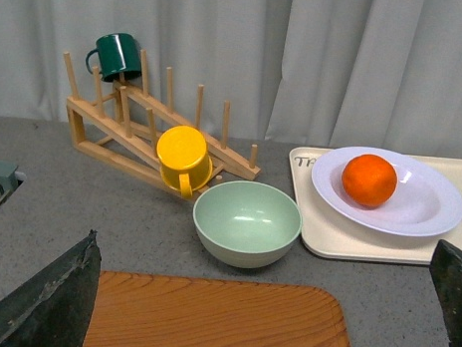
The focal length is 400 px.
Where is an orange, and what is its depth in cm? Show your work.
Position in the image: (370, 181)
Edge pixels: (350, 160), (389, 199)
Apparent span = √((389 − 350)² + (199 − 160)²) = 55 px
Real span ≈ 7.9 cm
Depth = focal length × real span / apparent span = 400 × 7.9 / 55 = 57.5 cm
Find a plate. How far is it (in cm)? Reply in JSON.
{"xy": [425, 207], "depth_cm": 61.9}
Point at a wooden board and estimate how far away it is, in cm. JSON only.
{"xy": [205, 343], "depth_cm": 39.4}
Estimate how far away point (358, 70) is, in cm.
67.3
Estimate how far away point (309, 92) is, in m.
0.715
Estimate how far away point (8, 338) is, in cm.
6.5
